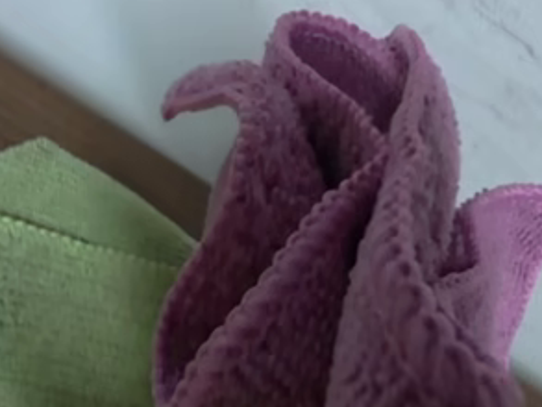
Guess how far the spot at 529,130 is from the lens. The depth is 0.263m.
Please determine how far apart the spot at 330,12 and the spot at 520,141 are. 0.105m
The spot at 330,12 is how far from the camera? The depth is 0.255m.
What distance separates the spot at 97,139 from the camera? 0.291m from the camera.
I need to know which is nearer the camera, the spot at 533,15 or the spot at 119,130. Looks like the spot at 533,15.
Are the camera and the spot at 148,58 separated by more than 0.7m? No
